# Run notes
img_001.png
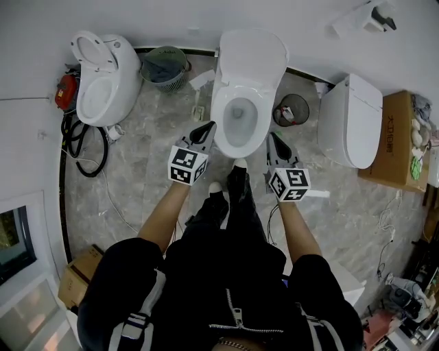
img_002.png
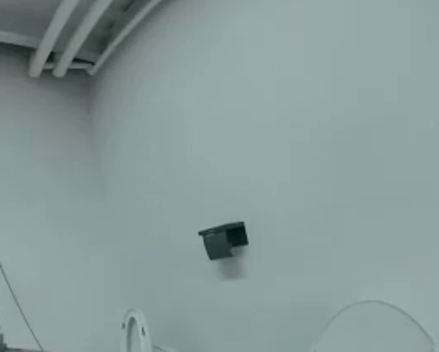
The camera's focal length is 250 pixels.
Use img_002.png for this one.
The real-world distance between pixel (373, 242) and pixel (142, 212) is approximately 1.26m.
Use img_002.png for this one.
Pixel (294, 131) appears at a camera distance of 0.94m.
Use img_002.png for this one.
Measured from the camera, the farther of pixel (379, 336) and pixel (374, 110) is pixel (374, 110).
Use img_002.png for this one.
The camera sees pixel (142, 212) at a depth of 1.52m.
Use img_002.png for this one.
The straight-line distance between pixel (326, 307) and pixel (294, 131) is 0.68m.
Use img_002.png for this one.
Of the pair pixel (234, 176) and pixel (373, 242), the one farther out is pixel (234, 176).
